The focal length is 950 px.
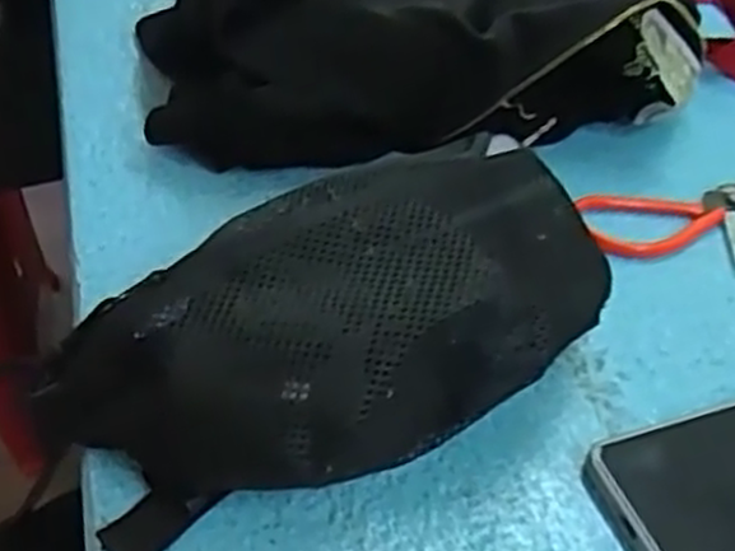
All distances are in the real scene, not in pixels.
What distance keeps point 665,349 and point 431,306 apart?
0.554 feet

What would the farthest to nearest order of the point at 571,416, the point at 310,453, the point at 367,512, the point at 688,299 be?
the point at 688,299 → the point at 571,416 → the point at 367,512 → the point at 310,453

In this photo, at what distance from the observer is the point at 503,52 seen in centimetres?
54.3

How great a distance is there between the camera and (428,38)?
54.4cm

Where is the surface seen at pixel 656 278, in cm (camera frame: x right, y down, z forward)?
(15.8, 0.1, 53.3)

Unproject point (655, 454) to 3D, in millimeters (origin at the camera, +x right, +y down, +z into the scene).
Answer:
(127, 79, 432)

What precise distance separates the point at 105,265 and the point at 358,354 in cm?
18.4

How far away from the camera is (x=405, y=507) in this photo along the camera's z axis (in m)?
0.42

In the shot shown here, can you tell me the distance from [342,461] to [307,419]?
0.070 feet

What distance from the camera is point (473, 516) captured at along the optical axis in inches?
16.47

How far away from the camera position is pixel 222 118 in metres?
0.54

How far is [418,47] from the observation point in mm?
543

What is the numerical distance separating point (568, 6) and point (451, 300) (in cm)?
24.1

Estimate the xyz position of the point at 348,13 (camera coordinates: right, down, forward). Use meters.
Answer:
(-0.011, -0.153, 0.549)

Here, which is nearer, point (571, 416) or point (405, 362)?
point (405, 362)

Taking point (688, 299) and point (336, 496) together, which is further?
point (688, 299)

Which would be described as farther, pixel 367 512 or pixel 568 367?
pixel 568 367

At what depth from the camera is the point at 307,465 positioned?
1.206 feet

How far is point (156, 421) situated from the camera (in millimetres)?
380

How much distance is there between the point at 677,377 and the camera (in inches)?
19.09

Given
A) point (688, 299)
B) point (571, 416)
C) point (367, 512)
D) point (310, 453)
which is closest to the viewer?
point (310, 453)

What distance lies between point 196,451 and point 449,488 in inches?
4.62

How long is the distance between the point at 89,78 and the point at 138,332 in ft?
0.90
